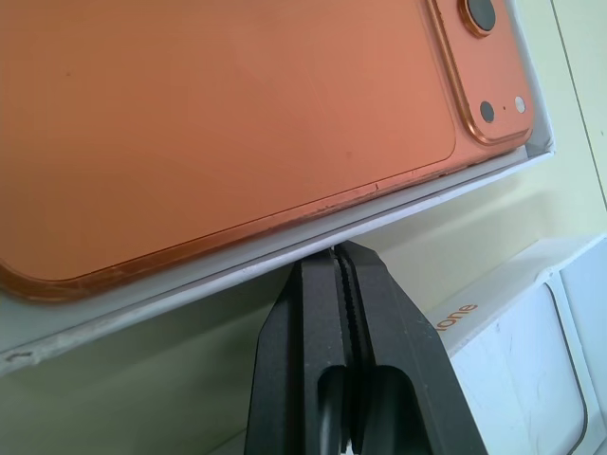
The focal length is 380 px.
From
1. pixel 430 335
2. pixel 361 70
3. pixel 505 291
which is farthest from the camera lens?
pixel 505 291

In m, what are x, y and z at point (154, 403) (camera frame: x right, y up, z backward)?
(-0.032, -0.039, -0.082)

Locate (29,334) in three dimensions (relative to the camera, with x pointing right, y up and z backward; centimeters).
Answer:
(-4.5, -1.8, -6.1)

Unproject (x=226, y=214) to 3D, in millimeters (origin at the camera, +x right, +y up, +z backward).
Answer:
(-14, 2, -73)

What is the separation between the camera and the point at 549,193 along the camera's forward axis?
0.577 ft

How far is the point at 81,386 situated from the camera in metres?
0.076

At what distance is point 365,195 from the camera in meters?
0.088

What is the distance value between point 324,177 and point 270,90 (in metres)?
0.022

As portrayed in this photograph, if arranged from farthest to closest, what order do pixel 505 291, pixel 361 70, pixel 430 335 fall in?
pixel 505 291, pixel 361 70, pixel 430 335

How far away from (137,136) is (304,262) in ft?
0.136

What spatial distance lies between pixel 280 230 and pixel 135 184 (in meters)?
0.029

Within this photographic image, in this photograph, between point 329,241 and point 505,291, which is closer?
point 329,241

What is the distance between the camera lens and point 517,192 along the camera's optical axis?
16.1 cm

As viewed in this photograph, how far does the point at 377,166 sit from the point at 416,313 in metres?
0.038

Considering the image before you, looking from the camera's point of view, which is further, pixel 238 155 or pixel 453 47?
pixel 453 47

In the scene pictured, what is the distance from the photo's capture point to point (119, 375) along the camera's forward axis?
80mm

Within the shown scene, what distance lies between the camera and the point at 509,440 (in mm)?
125

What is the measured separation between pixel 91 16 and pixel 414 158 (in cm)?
7.7

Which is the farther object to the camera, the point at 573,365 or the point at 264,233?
the point at 573,365

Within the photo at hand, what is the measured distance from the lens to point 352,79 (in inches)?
3.55

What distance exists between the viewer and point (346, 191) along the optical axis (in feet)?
0.278

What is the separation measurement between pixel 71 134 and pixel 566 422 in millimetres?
185

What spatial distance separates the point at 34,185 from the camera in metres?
0.061
